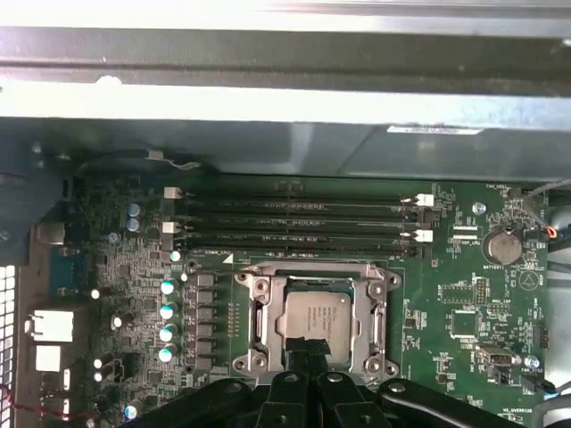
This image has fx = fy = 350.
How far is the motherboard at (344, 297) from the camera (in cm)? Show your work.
Real size ~ 28.8 cm
Endpoints: (90, 298), (545, 297)
Size in the image = sqrt((545 - 90)**2 + (298 - 297)**2) = 455 px
Distance from the camera = focal length * real size / size in the image = 350 * 28.8 / 455 = 22.2 cm
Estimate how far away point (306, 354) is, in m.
0.140
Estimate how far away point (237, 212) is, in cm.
22.5
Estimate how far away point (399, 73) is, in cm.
7.3
